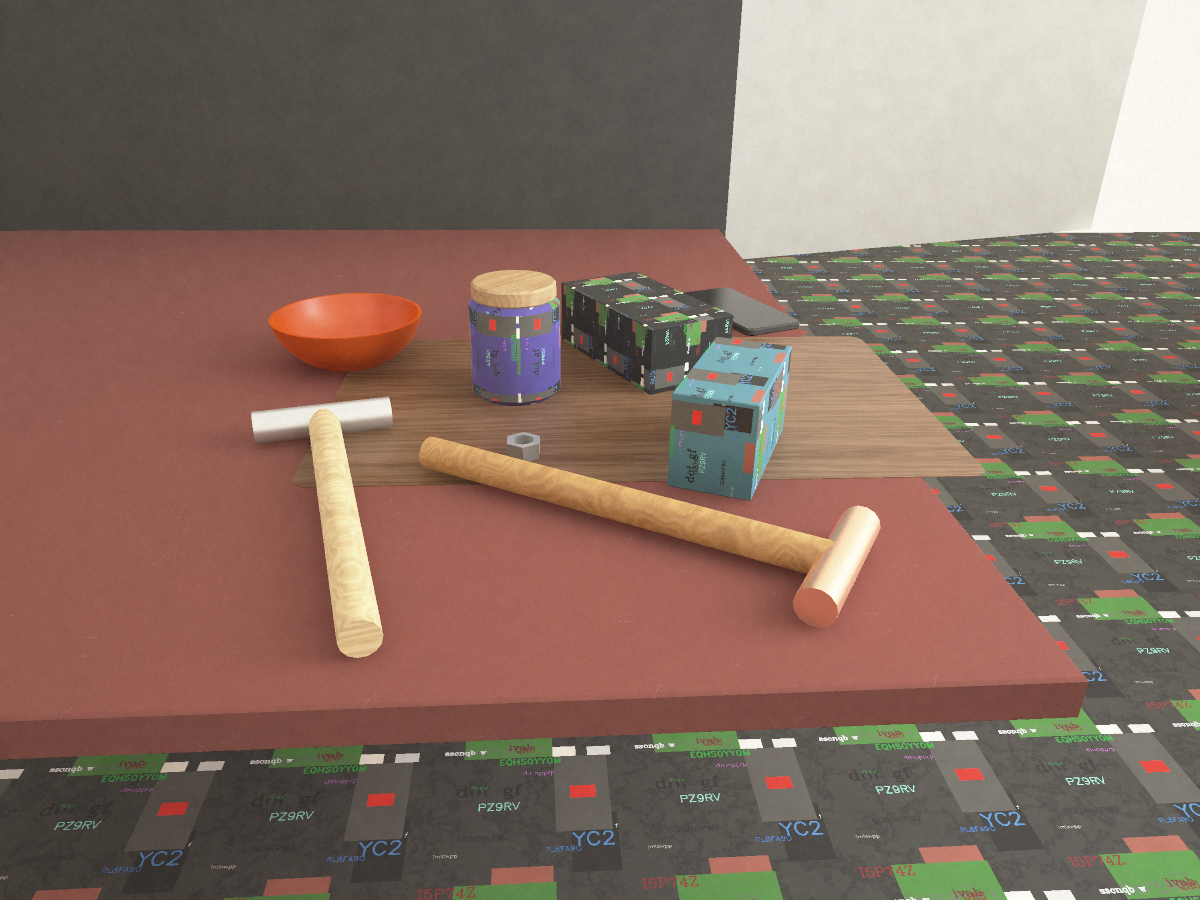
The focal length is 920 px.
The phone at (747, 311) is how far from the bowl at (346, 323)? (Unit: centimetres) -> 45.1 centimeters
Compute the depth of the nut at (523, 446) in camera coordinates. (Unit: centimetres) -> 72.3 centimeters
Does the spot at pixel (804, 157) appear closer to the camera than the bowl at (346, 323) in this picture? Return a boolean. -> false
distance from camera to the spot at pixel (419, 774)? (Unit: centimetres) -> 158.9 centimeters
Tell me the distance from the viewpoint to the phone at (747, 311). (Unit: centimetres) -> 106.7 centimeters
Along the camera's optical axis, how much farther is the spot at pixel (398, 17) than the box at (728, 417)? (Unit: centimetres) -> 66.6 centimeters
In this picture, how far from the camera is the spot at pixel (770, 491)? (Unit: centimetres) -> 69.2 centimeters
